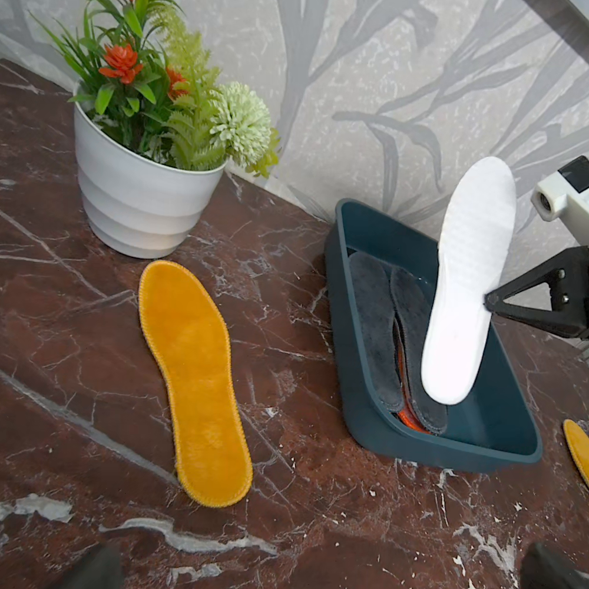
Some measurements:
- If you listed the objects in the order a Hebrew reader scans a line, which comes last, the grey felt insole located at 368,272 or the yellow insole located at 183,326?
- The yellow insole.
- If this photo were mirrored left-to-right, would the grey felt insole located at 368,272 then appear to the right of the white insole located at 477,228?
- Yes.
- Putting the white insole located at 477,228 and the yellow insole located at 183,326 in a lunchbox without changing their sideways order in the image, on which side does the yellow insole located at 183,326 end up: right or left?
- Left.
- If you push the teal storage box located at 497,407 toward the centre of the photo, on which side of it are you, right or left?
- Right.
